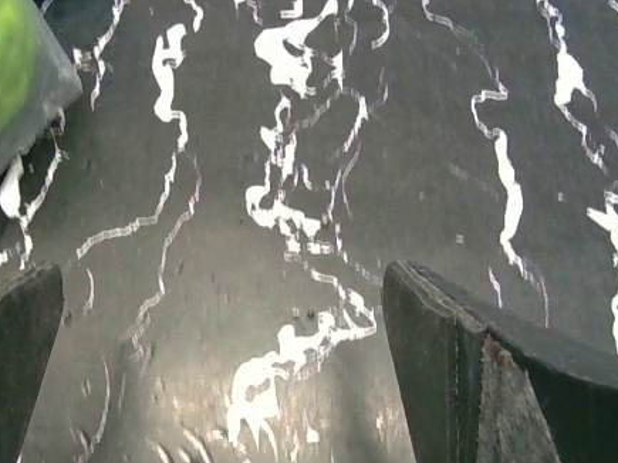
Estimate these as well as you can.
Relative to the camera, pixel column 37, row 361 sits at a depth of 128 millimetres.
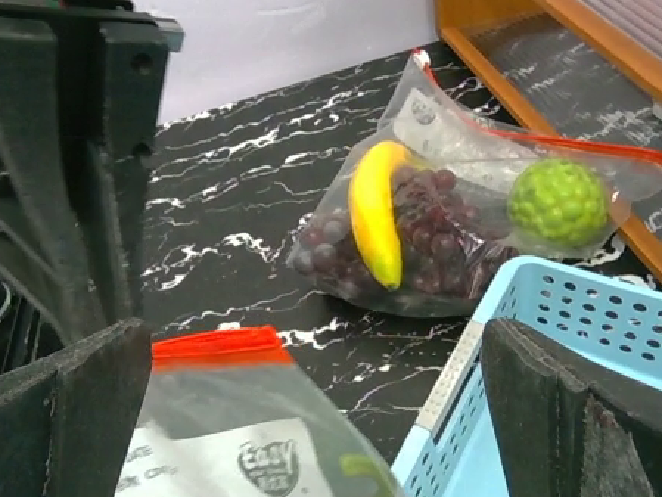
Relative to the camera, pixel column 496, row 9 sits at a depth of 724 millimetres.
